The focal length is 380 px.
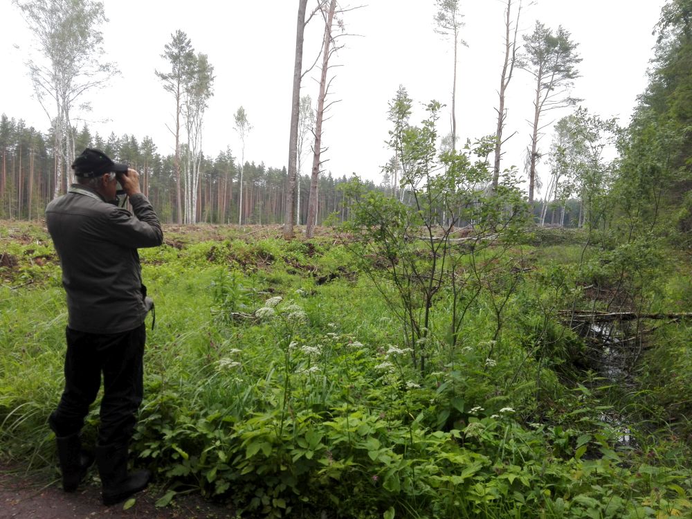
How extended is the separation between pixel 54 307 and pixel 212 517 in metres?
4.74

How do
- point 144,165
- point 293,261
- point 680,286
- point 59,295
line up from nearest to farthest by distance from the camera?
point 59,295 < point 680,286 < point 293,261 < point 144,165

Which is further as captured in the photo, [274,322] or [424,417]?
[274,322]

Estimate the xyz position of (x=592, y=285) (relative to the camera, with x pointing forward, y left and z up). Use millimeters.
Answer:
(7070, -4620, -487)

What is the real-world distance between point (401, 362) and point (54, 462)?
11.3ft

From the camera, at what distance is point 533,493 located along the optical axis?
7.91ft

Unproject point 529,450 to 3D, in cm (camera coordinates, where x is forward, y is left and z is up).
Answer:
(301, -147, -153)

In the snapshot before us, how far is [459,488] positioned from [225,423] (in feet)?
5.71

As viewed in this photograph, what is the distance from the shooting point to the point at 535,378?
16.6 feet

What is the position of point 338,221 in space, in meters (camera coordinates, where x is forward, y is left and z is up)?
(5.32, 0.10, 0.54)

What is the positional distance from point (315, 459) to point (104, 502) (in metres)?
1.42

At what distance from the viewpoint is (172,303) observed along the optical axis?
6.33m

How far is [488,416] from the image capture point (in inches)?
135

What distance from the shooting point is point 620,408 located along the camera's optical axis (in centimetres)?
511

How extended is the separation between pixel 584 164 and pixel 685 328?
3.23 metres

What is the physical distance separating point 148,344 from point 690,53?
15582mm

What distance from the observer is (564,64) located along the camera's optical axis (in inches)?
961

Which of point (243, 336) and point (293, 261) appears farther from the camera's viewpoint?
point (293, 261)

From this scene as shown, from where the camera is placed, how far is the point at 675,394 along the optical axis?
16.1 ft

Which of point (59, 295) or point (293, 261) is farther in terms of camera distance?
point (293, 261)

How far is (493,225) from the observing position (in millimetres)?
4391

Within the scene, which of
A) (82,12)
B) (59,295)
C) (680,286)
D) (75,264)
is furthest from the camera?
(82,12)

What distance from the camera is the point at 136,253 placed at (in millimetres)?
2811
